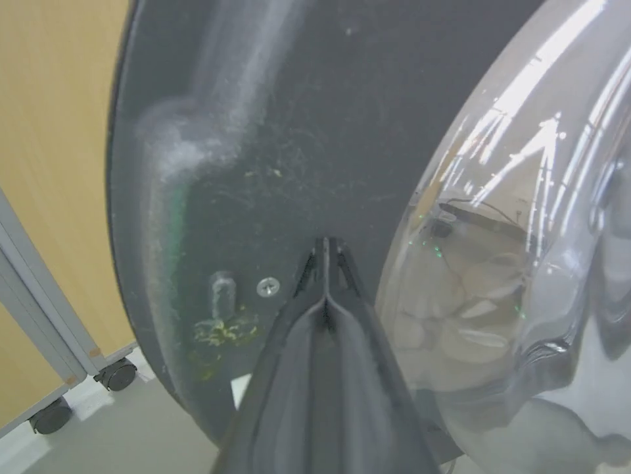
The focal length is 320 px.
**Question:** In terms of depth, which comes first from the camera: the yellow panel at column 0, row 99 or the point at column 31, row 288?
**Answer:** The yellow panel at column 0, row 99.

**Question:** In terms of distance from the camera, does the point at column 56, row 426 exceed the point at column 13, row 27? Write 1 for yes and 0 for no.
**Answer:** 1

**Question:** Judging by depth only, is the point at column 81, row 33 nearer to the viewer than the point at column 79, row 428? Write 1 for yes and 0 for no.
**Answer:** 1

**Question:** which is deeper the point at column 8, row 287 or the point at column 58, row 390
**Answer:** The point at column 58, row 390.

**Question:** Distance of the point at column 58, row 390 relative to the point at column 8, row 287?
**Answer:** 24.1 cm.

